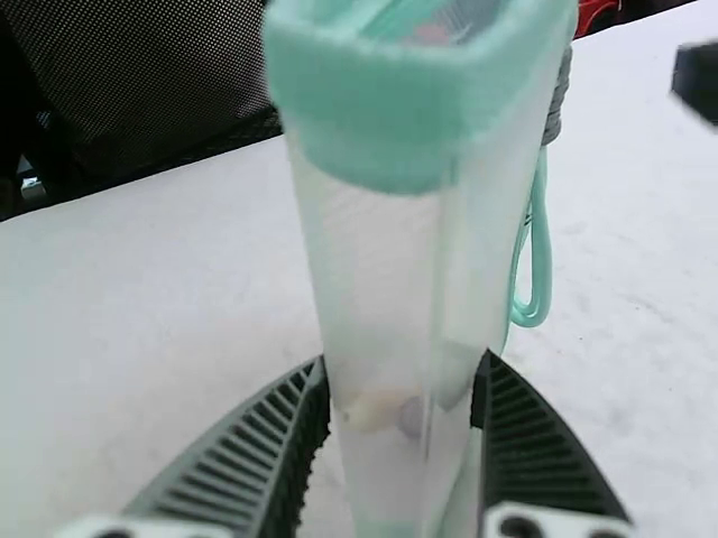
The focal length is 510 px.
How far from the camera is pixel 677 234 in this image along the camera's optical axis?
11.63 inches

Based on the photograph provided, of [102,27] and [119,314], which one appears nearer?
[119,314]

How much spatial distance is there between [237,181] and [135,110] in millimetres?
239

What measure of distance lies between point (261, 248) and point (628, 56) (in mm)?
353

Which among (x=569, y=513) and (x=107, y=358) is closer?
(x=569, y=513)

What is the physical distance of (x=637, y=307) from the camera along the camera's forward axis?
0.876ft

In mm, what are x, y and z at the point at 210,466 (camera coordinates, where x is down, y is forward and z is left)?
(35, 90, 27)

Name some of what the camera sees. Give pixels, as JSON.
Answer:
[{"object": "pouch", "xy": [393, 248]}]

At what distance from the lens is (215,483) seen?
8.7 centimetres

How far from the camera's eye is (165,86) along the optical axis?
0.56m

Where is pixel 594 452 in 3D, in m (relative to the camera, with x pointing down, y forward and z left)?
(0.079, 0.222, -0.102)

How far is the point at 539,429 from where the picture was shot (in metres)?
0.10

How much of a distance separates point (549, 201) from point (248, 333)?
0.692ft

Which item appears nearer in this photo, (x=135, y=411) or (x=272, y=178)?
(x=135, y=411)

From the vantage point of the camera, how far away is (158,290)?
344mm

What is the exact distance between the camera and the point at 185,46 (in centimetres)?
53.6

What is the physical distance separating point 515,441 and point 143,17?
55.3 centimetres

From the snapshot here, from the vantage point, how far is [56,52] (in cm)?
50.0
